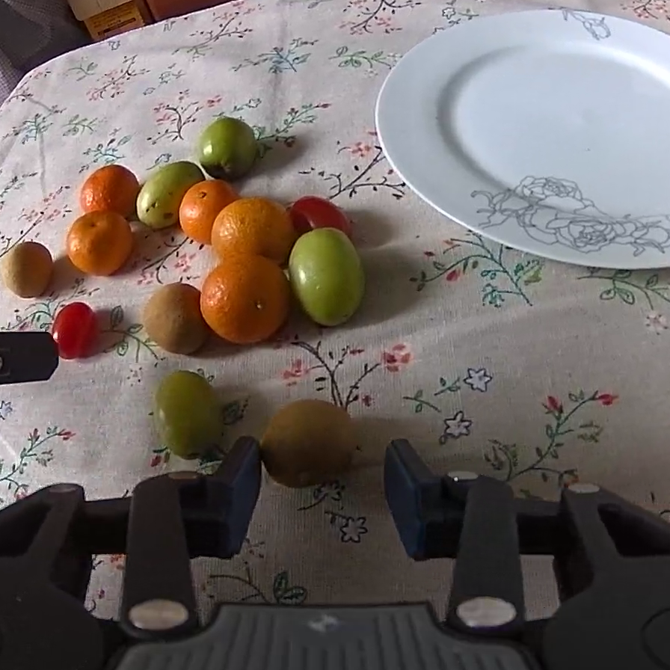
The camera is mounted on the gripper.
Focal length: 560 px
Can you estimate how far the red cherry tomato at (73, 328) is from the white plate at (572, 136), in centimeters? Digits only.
24.4

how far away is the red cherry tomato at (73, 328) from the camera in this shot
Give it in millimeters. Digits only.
224

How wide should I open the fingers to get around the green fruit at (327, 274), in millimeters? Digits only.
26

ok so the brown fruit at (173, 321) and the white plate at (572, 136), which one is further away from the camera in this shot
white plate

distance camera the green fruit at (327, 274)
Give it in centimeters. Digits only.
19.7

